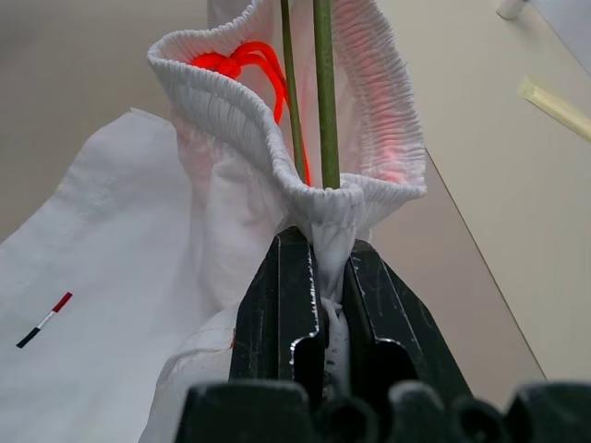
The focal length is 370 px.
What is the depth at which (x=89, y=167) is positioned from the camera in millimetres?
263

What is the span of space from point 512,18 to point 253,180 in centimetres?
66.4

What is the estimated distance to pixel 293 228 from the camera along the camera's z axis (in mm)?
79

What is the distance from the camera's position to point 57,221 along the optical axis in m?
0.239

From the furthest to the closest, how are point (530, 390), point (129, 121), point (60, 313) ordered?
point (129, 121)
point (60, 313)
point (530, 390)

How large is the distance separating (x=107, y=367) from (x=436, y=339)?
0.204 meters

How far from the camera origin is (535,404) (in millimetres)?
49

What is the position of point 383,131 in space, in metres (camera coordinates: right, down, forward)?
(0.030, -0.029, 0.118)

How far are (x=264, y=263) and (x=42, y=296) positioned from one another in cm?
20.7

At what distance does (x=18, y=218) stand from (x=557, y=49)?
73.1 cm

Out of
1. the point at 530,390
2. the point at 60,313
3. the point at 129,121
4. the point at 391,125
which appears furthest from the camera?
the point at 129,121

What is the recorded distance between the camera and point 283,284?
65mm

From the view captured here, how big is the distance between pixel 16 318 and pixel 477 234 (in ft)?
1.222

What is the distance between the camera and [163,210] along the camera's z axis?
26.2 centimetres

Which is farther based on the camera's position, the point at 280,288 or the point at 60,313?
the point at 60,313

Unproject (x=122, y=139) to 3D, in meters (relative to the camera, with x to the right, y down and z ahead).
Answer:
(-0.129, -0.063, 0.279)

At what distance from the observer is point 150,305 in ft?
0.754

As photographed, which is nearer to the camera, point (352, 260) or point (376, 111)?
point (352, 260)

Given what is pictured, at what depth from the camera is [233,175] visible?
12.2 cm

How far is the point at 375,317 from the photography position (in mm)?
62

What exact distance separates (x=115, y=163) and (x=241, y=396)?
0.260m

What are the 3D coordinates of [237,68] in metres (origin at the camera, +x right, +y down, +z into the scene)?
(-0.018, -0.053, 0.126)

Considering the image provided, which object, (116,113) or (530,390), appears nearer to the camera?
(530,390)
